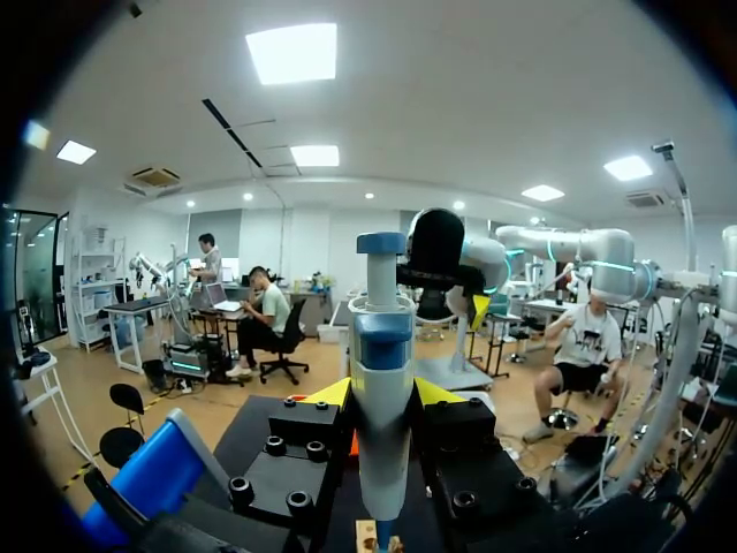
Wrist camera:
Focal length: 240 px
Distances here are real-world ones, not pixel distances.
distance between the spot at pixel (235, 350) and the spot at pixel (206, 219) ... 3.9 m
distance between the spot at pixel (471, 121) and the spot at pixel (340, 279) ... 4.1 m
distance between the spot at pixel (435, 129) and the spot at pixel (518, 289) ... 3.8 m
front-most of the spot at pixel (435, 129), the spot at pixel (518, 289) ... the spot at pixel (435, 129)
